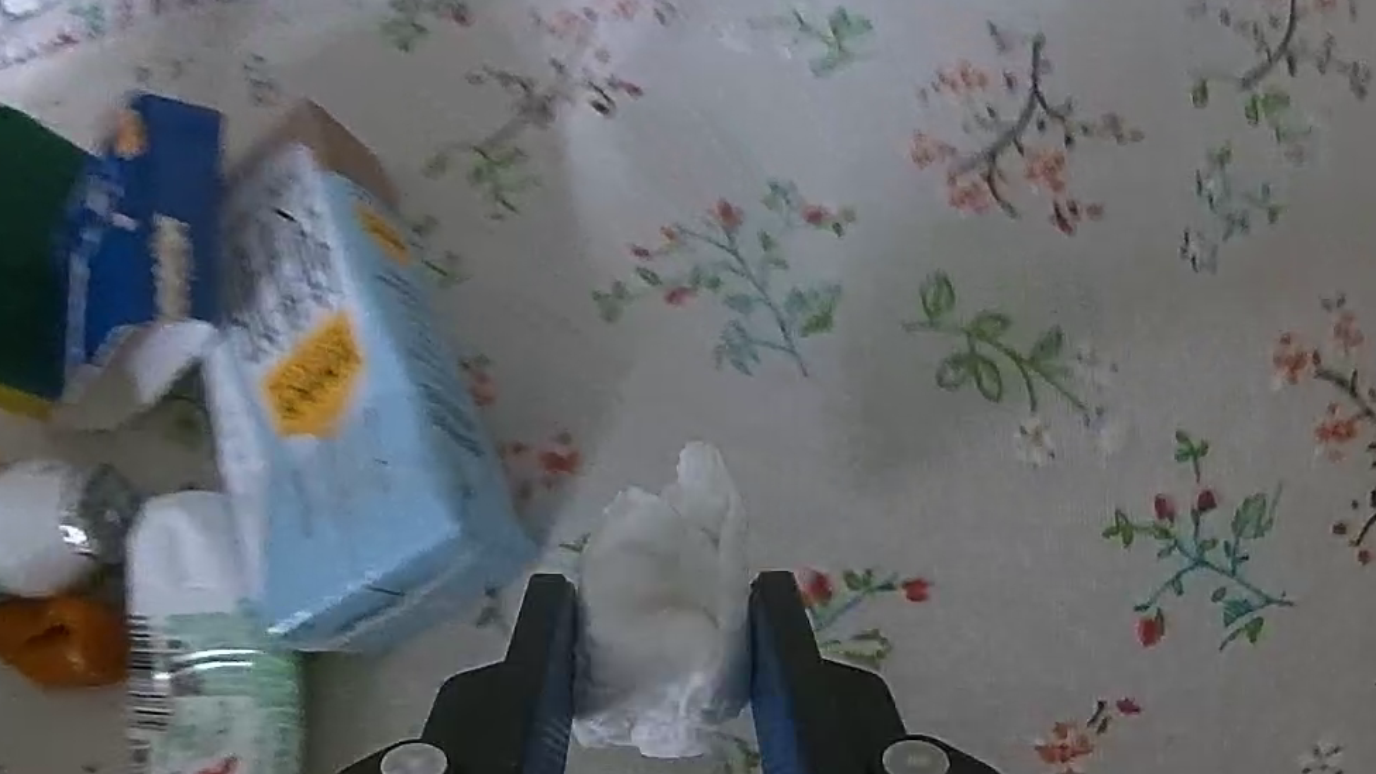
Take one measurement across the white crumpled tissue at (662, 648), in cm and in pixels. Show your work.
Real size ≈ 4.0 cm
Edges: (658, 490), (665, 758)
Size in pixels = sqrt((665 - 658)^2 + (758 - 490)^2) = 268 px
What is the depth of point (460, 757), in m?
0.08
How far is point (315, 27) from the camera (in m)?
0.26
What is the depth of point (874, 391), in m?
0.17
